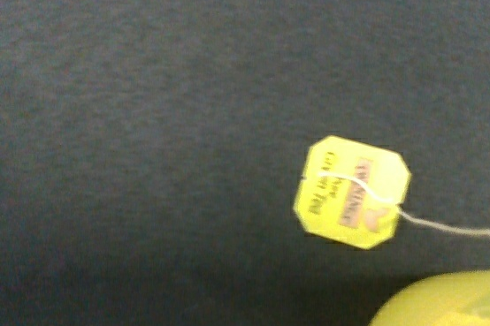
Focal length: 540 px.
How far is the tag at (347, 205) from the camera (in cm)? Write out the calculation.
True size ≈ 2.9 cm
Edge pixels: (338, 241), (364, 144)
Apparent size = sqrt((364 - 338)^2 + (241 - 144)^2) = 100 px
Depth = focal length * true size / apparent size = 540 * 2.9 / 100 = 15.7 cm
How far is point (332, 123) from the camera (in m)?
0.155
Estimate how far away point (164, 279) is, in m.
0.156
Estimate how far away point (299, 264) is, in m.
0.156
